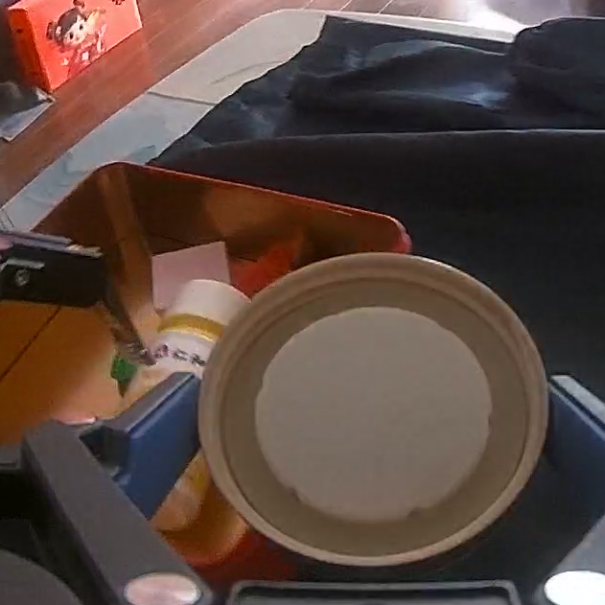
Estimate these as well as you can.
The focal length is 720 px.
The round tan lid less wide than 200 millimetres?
yep
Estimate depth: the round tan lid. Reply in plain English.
137 millimetres.
